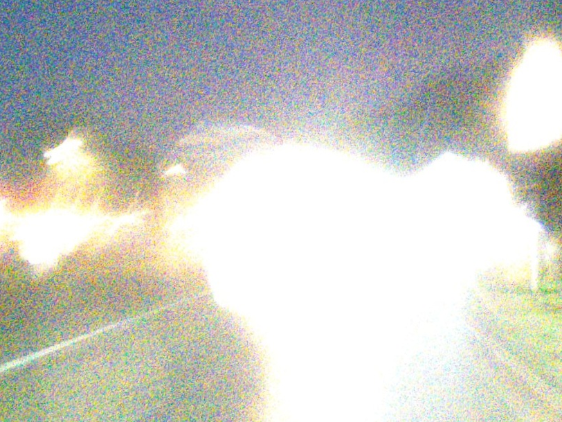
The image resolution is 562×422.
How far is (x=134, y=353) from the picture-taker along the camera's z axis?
12.1m

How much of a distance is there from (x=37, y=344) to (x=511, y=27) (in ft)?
38.5

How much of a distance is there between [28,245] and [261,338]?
15.2 meters

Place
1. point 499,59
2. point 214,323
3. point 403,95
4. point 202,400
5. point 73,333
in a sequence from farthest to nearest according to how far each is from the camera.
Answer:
point 403,95
point 499,59
point 214,323
point 73,333
point 202,400

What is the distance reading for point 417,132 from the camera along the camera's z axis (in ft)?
139

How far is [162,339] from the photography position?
44.5 feet

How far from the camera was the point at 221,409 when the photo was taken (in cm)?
879

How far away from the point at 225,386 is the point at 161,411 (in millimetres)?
1481

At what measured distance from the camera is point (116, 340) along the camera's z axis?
1320cm

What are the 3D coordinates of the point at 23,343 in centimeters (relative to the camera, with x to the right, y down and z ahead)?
(-292, 143, 1279)

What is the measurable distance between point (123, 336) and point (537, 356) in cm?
522

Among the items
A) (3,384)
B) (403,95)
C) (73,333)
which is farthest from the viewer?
(403,95)

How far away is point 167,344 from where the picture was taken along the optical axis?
12958mm

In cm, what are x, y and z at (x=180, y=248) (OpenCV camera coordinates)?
(-334, 118, 3729)

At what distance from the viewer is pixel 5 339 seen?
1338cm

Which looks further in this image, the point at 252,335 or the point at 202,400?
the point at 252,335

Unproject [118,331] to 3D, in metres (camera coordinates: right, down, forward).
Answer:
(-2.09, 1.47, 14.48)

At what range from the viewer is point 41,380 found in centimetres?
1022

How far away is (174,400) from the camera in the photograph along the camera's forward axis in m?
9.16

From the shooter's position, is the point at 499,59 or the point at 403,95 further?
the point at 403,95

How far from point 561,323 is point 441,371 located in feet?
11.4

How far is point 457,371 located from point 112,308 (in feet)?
26.7
